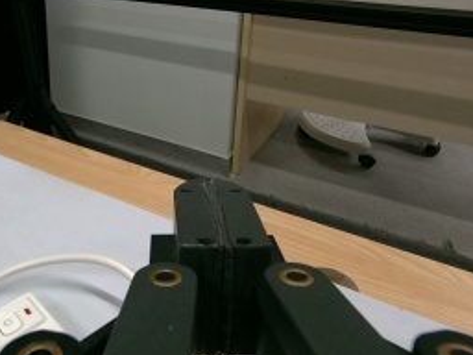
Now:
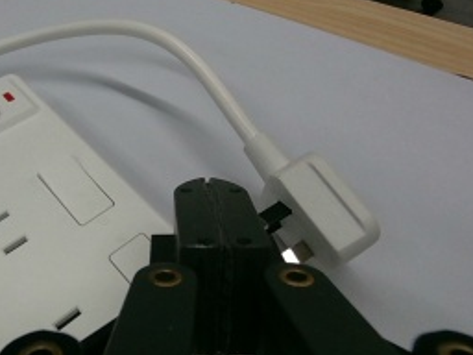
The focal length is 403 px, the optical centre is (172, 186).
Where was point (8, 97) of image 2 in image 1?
[27, 311]
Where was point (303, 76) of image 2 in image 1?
hidden
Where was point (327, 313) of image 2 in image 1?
on the gripper
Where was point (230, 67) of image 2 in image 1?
hidden
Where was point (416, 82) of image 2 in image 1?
hidden
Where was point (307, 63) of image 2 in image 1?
hidden
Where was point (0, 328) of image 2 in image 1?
out of view
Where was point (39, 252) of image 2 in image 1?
out of view
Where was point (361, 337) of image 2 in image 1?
on the gripper
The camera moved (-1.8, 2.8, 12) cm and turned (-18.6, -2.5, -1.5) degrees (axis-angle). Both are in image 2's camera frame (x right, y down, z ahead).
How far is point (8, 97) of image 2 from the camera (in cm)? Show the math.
Match in image 1: (27, 311)
Lens distortion: small
Corrected for the turn = (27, 311) rotated by (18.6, 2.5, 1.5) degrees = (51, 172)
Parallax in y = 172 - 97 = 75 px
Pixels from centre = 172 - 186 = -14 px
Depth = (focal length × move down - pixels from centre × move ahead) / parallax = (403 × 2.8 - (-14) × 12) / 75 = (1128.4 - (-168)) / 75 = 1296.4 / 75 = 17.3 cm
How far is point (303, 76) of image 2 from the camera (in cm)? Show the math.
Match in image 1: hidden, so can't triangulate
Estimated depth ≈ 21.5 cm
